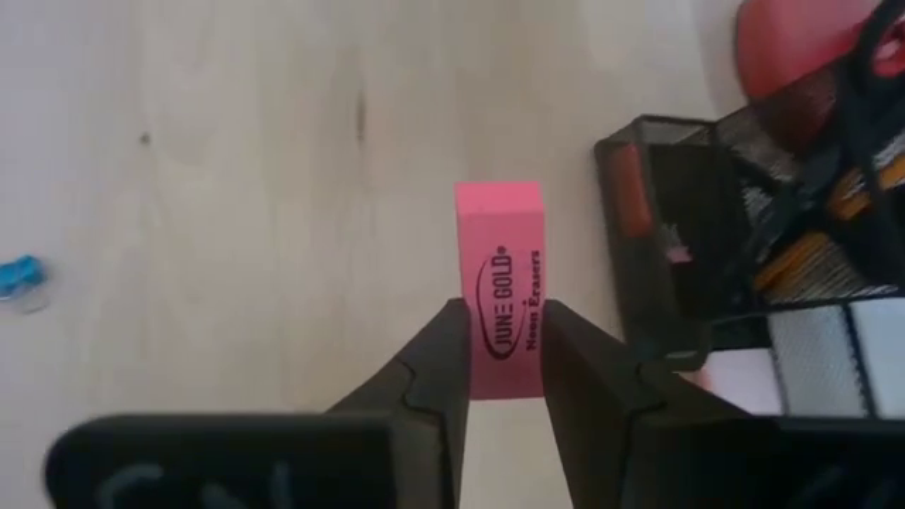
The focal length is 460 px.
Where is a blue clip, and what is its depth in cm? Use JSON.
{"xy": [21, 277], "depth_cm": 15.6}
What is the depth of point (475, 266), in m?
0.102
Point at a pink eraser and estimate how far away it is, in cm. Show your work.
Position in the image: (498, 284)
Edges: (498, 183), (506, 398)
Span in pixels = √((506 - 498)² + (398 - 183)²) = 215 px
Real span ≈ 5.0 cm
Distance = focal length × real span / span in pixels = 460 × 5.0 / 215 = 10.7 cm
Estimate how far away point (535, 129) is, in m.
0.250
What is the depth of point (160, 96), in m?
0.185
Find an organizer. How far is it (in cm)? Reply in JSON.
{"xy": [707, 241], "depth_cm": 25.4}
